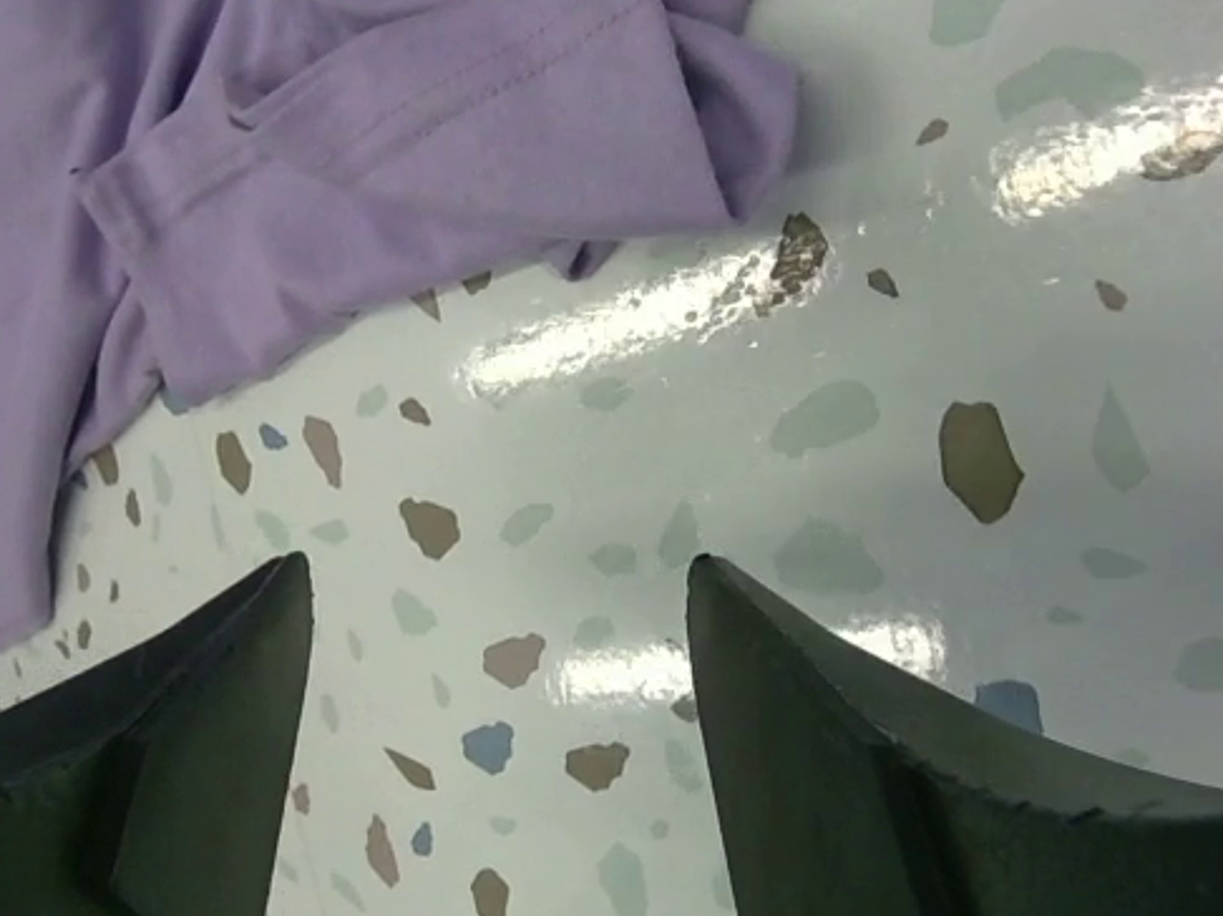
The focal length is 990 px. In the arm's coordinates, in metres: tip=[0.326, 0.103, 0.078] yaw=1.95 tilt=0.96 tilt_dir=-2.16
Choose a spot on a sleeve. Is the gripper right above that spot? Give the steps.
Sleeve: at (439, 122)
Spot straight below the gripper: (705, 518)
Gap right in the picture ≈ -0.040 m
Gap up in the picture ≈ 0.076 m
Picture right, in the arm's axes = (cos(yaw), sin(yaw)) = (cos(1.95), sin(1.95)) = (-0.370, 0.929)
Picture up, in the arm's axes = (-sin(yaw), cos(yaw)) = (-0.929, -0.370)
Move = gap right × picture right + gap up × picture up = -0.040 × (-0.370, 0.929) + 0.076 × (-0.929, -0.370) = (-0.056, -0.065) m
New position = tip + move = (0.326, 0.103) + (-0.056, -0.065) = (0.270, 0.038) m
Length of the move = √((-0.056)² + (-0.065)²) = 0.086 m
Lined up (within 0.02 m)? 0.086 ≥ 0.02, so no
